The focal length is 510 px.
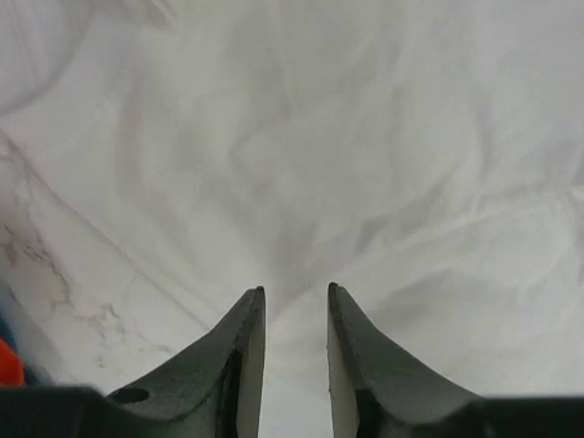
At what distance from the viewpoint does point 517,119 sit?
225 millimetres

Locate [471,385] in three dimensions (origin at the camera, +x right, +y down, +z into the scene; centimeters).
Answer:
(9.5, 8.9, 26.3)

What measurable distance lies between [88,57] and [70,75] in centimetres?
1.1

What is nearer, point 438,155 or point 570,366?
point 438,155

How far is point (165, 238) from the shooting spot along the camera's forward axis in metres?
0.24

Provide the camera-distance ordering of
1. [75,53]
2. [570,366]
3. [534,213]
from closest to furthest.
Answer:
[75,53]
[534,213]
[570,366]

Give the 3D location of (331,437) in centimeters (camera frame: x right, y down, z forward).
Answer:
(2.2, 12.0, 27.2)

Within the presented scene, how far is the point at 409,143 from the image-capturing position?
228mm

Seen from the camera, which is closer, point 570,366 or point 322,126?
point 322,126

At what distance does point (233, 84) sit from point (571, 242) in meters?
0.18

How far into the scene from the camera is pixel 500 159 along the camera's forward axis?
23.0cm

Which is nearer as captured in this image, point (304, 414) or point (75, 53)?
point (75, 53)

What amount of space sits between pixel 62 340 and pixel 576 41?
27.9 cm

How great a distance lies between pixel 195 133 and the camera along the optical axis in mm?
227

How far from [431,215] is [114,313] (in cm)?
16.2

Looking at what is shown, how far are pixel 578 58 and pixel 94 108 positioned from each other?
212mm

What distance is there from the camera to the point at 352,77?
8.68 inches

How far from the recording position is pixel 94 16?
21.3cm

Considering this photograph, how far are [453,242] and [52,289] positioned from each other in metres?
0.20

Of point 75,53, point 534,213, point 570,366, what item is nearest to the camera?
point 75,53

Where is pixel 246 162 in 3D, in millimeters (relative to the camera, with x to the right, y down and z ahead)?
(-20, -25, 231)

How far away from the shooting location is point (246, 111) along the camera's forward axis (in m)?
0.22

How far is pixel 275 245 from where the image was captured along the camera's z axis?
0.24 meters
